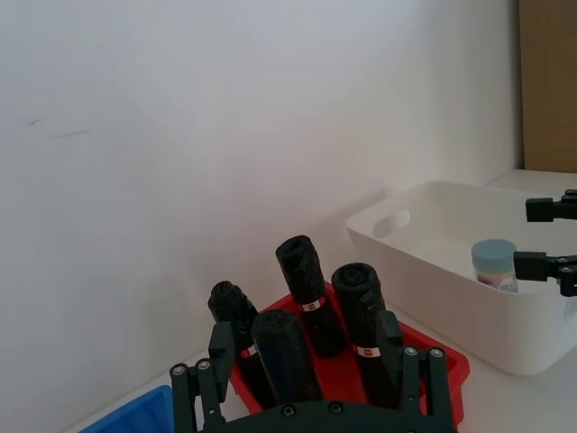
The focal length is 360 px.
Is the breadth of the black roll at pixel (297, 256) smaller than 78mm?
yes
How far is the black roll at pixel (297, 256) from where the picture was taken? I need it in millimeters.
393
